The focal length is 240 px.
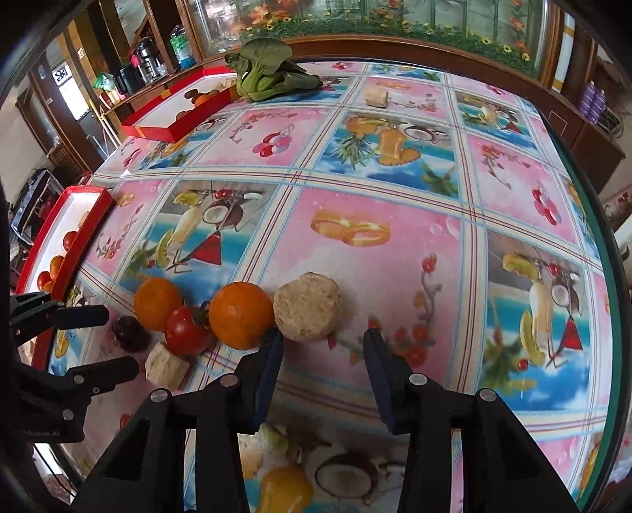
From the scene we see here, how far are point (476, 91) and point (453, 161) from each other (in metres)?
0.25

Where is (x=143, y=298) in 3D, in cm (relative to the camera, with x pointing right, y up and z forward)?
(-11.3, -1.7, 12.2)

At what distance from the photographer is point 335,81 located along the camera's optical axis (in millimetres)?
301

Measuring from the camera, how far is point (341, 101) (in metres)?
0.26

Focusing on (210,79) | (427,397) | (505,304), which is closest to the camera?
(427,397)

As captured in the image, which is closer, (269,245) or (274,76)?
(269,245)

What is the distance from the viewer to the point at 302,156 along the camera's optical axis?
20.5cm

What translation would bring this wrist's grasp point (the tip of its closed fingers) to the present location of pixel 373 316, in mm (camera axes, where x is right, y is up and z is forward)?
(28, 11, 5)

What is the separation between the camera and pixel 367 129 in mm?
221

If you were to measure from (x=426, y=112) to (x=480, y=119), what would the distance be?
85mm

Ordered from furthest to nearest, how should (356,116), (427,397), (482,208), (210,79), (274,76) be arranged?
(210,79) > (274,76) > (356,116) > (482,208) > (427,397)

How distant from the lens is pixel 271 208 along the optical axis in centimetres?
17.8

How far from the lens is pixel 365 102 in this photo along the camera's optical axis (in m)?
0.26

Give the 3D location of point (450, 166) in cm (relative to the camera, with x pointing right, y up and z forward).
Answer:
(11.8, 9.6, 18.6)

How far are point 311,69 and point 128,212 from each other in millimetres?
400

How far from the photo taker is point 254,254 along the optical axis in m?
0.16

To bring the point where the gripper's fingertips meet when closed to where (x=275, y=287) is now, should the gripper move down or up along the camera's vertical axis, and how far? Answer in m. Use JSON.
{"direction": "up", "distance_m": 0.027}

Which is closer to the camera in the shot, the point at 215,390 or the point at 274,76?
the point at 215,390

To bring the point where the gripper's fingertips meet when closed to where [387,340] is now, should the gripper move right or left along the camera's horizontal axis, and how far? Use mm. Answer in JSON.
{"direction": "right", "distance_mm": 35}

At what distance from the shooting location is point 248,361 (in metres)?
0.09

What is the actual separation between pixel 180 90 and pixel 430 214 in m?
0.62

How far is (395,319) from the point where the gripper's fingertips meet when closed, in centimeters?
4.2

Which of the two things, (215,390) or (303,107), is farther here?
(303,107)

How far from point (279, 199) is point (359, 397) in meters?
0.15

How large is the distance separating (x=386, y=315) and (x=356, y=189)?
0.328ft

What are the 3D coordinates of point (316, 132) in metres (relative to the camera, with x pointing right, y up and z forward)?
(-0.006, 0.145, 0.224)

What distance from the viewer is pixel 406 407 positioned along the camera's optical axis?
69 millimetres
